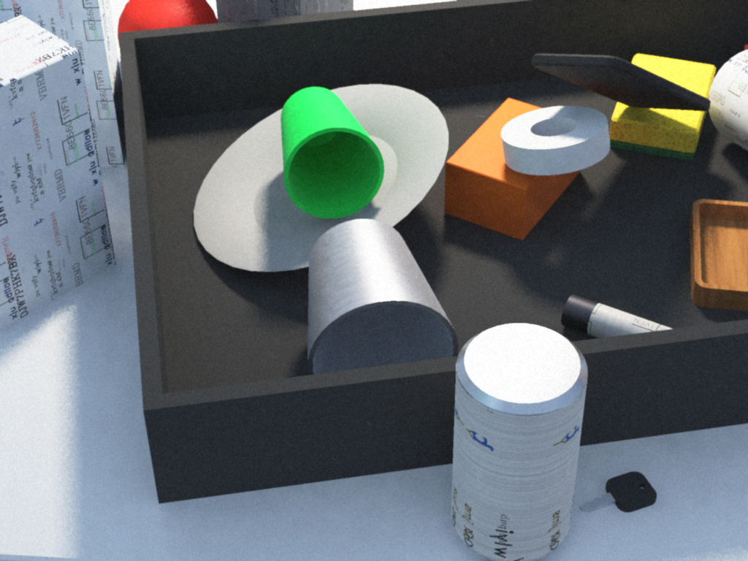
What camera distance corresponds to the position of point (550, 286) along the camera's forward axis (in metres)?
0.94

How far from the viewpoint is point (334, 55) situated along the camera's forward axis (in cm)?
108.9

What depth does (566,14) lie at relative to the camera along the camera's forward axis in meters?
1.10

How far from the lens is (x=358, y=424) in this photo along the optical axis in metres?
0.79

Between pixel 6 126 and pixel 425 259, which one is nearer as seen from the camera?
pixel 6 126

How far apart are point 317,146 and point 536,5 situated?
0.21 m

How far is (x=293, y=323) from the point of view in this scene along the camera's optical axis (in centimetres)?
91.5

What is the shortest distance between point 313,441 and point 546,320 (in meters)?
0.20

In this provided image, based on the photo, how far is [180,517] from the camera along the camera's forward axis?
2.613ft

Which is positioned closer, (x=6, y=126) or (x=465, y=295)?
(x=6, y=126)

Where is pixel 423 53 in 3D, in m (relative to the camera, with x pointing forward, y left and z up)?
(1.101, -0.038, 0.176)

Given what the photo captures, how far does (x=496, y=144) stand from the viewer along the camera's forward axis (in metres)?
0.99

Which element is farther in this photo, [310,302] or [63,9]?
[63,9]

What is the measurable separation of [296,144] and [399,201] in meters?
0.08

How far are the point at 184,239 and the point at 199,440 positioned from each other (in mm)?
239

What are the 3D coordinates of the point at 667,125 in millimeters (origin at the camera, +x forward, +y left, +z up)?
(1036, -214, 113)

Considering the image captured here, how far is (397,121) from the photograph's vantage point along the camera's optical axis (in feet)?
3.29

